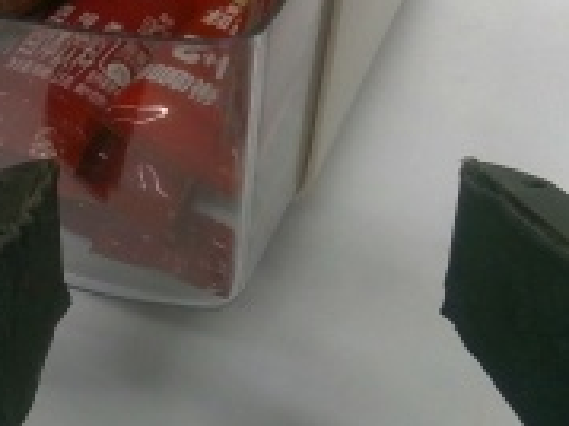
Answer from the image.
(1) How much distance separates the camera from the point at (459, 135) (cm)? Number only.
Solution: 19.6
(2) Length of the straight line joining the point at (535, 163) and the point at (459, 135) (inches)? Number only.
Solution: 0.8
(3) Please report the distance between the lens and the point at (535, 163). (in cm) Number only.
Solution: 19.1
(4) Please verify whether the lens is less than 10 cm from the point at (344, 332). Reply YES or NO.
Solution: NO
